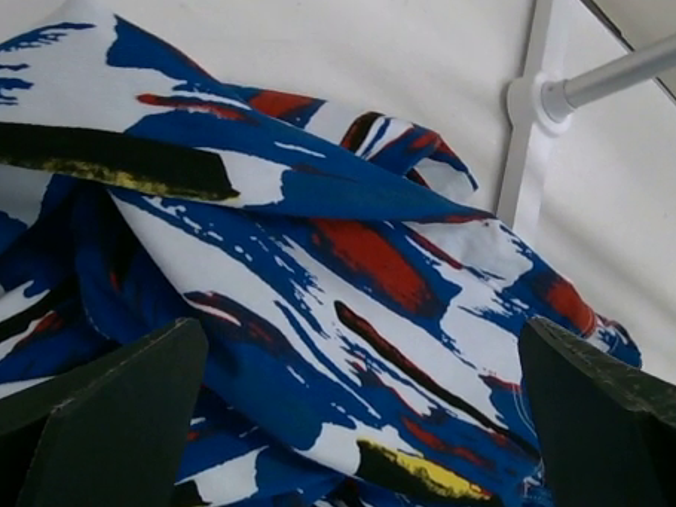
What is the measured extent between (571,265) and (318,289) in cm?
30.0

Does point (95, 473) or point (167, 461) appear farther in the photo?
point (167, 461)

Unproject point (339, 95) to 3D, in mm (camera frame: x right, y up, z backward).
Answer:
(1, 106, -397)

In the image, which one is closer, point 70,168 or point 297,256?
point 70,168

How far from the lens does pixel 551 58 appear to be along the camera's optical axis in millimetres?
500

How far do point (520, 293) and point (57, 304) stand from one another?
0.921ft

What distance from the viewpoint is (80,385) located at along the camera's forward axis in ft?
0.327

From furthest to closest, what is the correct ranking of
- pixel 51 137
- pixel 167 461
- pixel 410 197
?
pixel 410 197 → pixel 51 137 → pixel 167 461

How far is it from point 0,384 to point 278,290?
0.116m

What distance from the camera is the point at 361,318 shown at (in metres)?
0.308

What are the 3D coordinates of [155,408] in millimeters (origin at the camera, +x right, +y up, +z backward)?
(-37, -31, -120)

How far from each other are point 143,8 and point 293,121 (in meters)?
0.107

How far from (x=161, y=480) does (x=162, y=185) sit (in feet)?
0.447

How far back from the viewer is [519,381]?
0.399 m

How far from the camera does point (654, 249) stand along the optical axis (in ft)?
1.881

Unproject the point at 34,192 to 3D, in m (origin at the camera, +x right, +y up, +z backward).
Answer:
(-0.126, 0.025, -0.251)

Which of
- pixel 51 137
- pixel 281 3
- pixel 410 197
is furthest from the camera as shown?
pixel 281 3

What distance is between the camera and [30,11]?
0.305 metres

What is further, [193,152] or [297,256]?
[297,256]

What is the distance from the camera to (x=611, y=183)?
1.810 ft

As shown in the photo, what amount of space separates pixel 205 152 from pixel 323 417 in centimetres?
12.6

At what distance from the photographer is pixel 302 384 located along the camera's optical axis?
0.258m

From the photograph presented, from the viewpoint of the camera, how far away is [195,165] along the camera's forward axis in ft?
0.789
